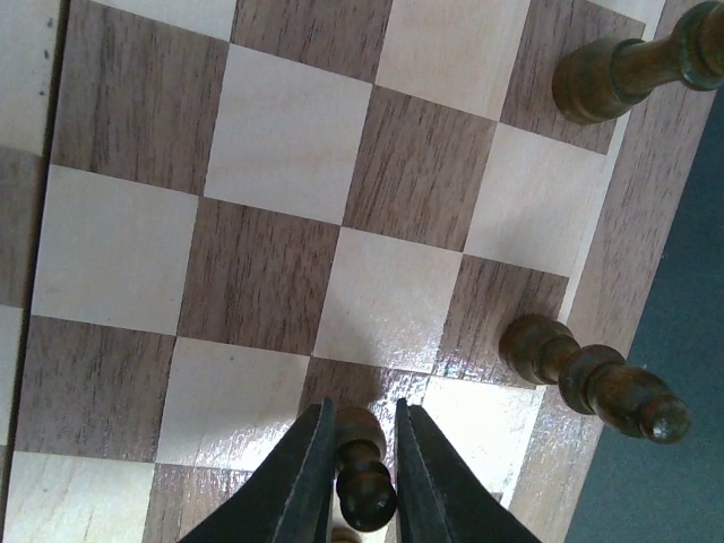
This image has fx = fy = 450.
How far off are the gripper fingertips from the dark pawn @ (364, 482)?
13 mm.
